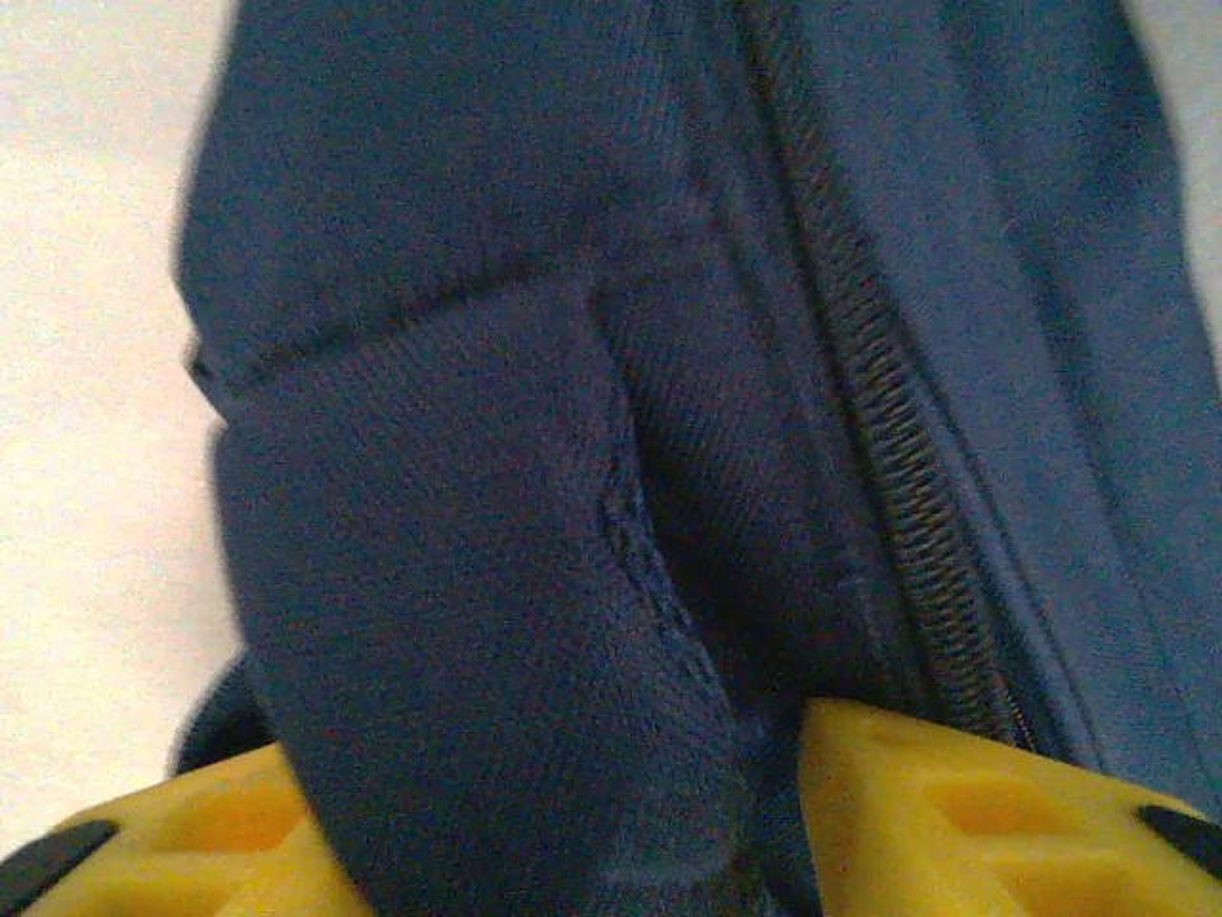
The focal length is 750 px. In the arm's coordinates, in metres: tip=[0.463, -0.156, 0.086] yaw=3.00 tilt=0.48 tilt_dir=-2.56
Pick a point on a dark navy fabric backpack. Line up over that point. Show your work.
Dark navy fabric backpack: at (690, 367)
Where the gripper would land: (624, 736)
Gap right in the image ~ 0.006 m
Gap up in the image ~ 0.046 m
Image right, in the arm's axes = (cos(yaw), sin(yaw)) = (cos(3.00), sin(3.00)) = (-0.990, 0.141)
Image up, in the arm's axes = (-sin(yaw), cos(yaw)) = (-0.141, -0.990)
Move = gap right * image right + gap up * image up = 0.006 * (-0.990, 0.141) + 0.046 * (-0.141, -0.990) = (-0.012, -0.045) m
New position = tip + move = (0.463, -0.156) + (-0.012, -0.045) = (0.451, -0.201) m
Distance to move = sqrt((-0.012)**2 + (-0.045)**2) = 0.047 m
Lined up before the move (within 0.02 m)? 0.047 >= 0.02, so no
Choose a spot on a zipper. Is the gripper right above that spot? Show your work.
Zipper: at (948, 612)
Where the gripper would land: (624, 736)
Gap right in the image ~ 0.034 m
Gap up in the image ~ 0.017 m
Image right, in the arm's axes = (cos(yaw), sin(yaw)) = (cos(3.00), sin(3.00)) = (-0.990, 0.141)
Image up, in the arm's axes = (-sin(yaw), cos(yaw)) = (-0.141, -0.990)
Move = gap right * image right + gap up * image up = 0.034 * (-0.990, 0.141) + 0.017 * (-0.141, -0.990) = (-0.036, -0.012) m
New position = tip + move = (0.463, -0.156) + (-0.036, -0.012) = (0.427, -0.168) m
Distance to move = sqrt((-0.036)**2 + (-0.012)**2) = 0.038 m
Lined up (within 0.02 m)? 0.038 >= 0.02, so no
